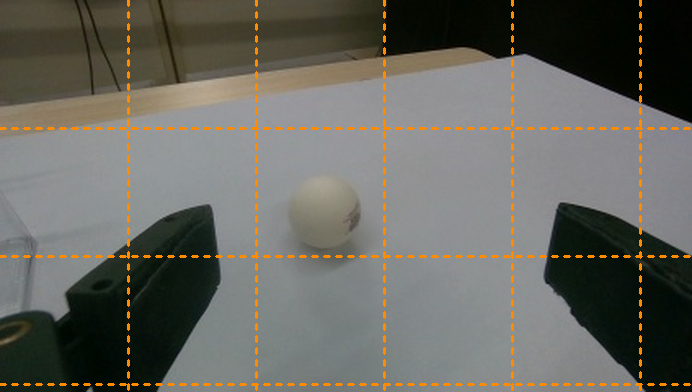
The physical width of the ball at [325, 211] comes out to 3.6 cm.
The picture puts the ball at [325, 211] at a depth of 17.9 cm.
